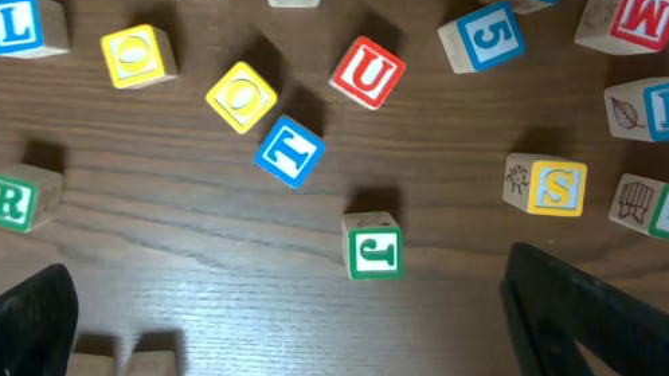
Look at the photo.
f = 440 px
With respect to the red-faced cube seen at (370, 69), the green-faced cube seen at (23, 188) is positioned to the left in the frame.
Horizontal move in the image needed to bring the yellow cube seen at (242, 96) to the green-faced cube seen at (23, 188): left.
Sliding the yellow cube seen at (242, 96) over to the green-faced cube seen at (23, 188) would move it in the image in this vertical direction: down.
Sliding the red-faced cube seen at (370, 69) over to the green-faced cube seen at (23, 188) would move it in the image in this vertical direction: down.
